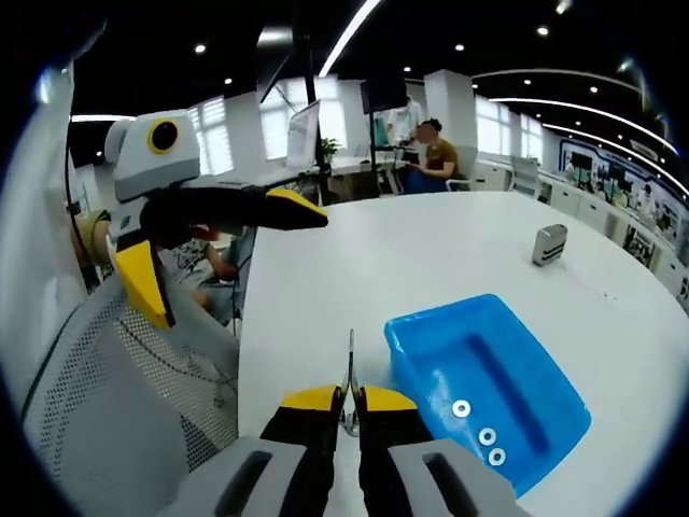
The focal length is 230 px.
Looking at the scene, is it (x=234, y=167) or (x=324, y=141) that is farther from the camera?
(x=234, y=167)

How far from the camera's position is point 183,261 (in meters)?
0.726

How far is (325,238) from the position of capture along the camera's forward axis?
0.473m

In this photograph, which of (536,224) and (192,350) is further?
(536,224)

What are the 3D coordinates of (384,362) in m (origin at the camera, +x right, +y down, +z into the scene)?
(0.037, 0.086, 0.209)

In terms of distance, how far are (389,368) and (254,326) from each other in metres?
0.171

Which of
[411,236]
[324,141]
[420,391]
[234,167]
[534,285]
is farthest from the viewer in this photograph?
[234,167]

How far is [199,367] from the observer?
0.598 feet

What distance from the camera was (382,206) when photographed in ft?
2.108

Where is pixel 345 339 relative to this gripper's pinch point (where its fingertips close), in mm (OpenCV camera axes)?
(-7, 9, 115)

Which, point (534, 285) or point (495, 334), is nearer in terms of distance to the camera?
point (495, 334)

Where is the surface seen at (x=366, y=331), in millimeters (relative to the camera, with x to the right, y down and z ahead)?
(21, 63, 248)

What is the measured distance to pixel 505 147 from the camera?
3.728m

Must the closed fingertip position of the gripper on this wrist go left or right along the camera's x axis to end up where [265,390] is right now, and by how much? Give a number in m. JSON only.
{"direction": "left", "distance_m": 0.083}

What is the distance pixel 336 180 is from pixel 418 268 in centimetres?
251.9

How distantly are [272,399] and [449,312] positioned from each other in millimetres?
180

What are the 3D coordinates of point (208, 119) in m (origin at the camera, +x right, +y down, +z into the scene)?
(-2.491, -2.793, 2.788)

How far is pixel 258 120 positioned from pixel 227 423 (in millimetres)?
4324

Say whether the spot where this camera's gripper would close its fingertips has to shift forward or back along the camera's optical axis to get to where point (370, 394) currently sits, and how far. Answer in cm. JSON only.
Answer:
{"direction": "back", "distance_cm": 3.4}

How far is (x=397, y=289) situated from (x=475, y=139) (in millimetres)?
4046

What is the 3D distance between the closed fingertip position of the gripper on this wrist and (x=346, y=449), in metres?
0.075

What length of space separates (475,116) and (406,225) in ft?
12.727

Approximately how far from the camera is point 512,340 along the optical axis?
0.162 meters

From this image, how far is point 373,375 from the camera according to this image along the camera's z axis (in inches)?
7.82

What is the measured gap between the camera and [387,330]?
17.7 centimetres

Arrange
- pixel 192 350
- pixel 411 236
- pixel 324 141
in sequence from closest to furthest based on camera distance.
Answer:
1. pixel 192 350
2. pixel 411 236
3. pixel 324 141

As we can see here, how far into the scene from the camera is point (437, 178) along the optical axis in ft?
5.583
